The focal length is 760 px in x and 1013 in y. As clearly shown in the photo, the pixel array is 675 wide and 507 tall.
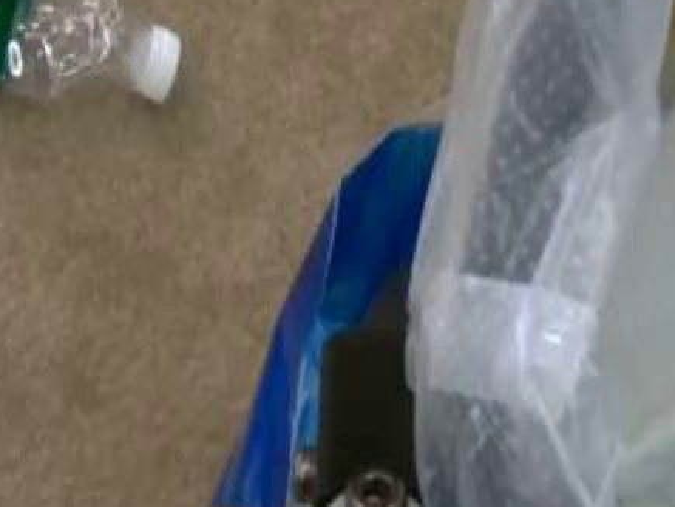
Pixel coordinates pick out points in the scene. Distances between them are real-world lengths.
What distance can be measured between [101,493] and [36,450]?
0.119 ft

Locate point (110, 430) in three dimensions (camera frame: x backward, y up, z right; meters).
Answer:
(-0.386, -0.068, -0.116)

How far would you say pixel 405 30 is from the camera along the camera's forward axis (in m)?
0.493

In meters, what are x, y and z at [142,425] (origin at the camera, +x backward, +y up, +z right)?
(-0.389, -0.067, -0.100)

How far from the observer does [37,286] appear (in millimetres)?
404

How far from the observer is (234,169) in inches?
17.41

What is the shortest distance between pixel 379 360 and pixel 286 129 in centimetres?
34.7

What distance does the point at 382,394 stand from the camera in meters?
0.115

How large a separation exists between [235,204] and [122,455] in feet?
0.402

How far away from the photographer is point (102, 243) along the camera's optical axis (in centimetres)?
41.7

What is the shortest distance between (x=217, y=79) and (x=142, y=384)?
14.7 centimetres

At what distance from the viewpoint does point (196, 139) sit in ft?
1.461

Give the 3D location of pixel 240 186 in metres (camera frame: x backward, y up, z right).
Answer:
(-0.440, 0.028, -0.055)

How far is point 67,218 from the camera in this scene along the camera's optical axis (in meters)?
0.418

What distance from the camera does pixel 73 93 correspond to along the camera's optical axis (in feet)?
1.450

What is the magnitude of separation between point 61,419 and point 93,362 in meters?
0.027

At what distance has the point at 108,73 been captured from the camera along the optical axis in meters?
0.429
